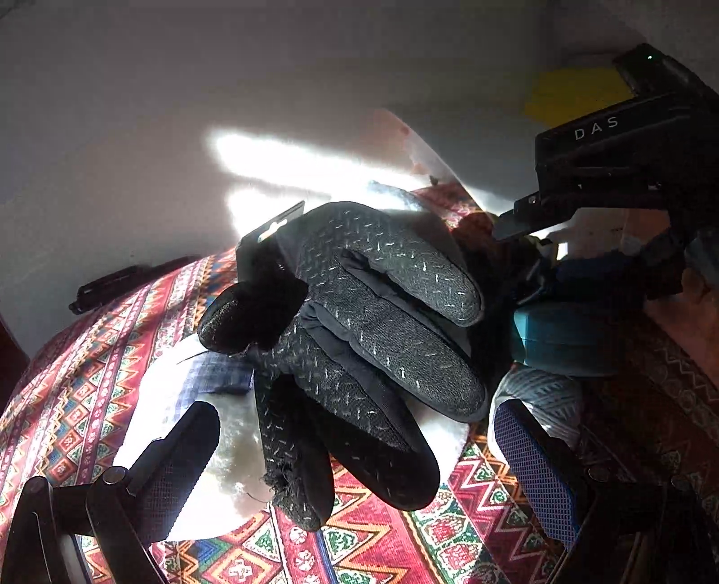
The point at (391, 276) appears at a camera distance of 12.7cm.
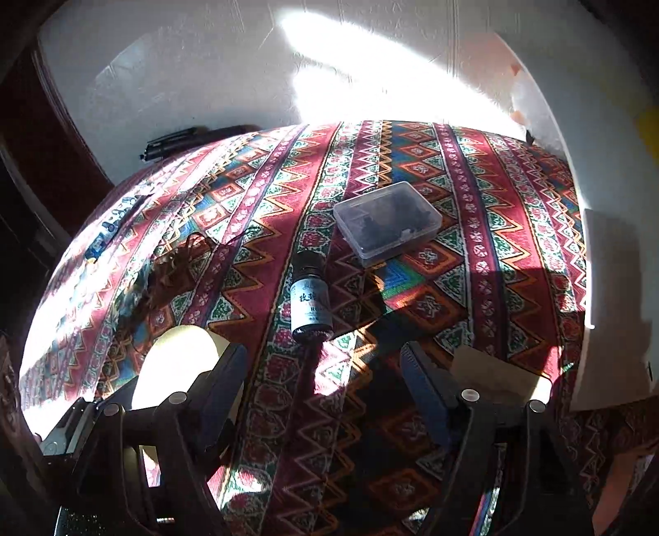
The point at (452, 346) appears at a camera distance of 13.2cm.
